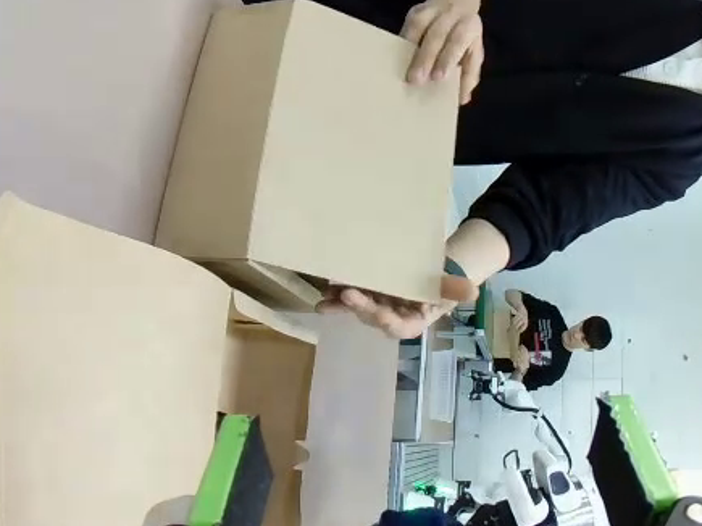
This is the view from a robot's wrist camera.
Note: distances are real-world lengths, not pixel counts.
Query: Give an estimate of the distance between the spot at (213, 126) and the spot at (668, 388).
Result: Approximately 342.2 centimetres
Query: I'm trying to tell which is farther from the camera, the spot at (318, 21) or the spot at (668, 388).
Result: The spot at (668, 388)
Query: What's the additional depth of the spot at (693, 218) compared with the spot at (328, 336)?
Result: Approximately 241.1 centimetres
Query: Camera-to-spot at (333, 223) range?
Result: Approximately 48.2 centimetres
